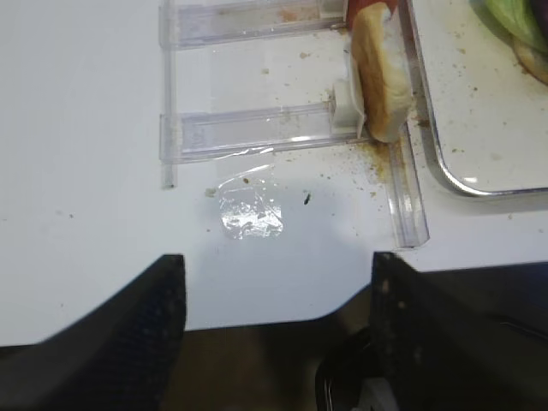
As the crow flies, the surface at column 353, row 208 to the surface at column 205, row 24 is 20.0 centimeters.
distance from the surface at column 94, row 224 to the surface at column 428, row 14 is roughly 31.0 centimeters
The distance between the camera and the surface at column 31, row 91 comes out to 35.3 centimeters.
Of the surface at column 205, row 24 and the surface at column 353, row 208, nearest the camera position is the surface at column 353, row 208.
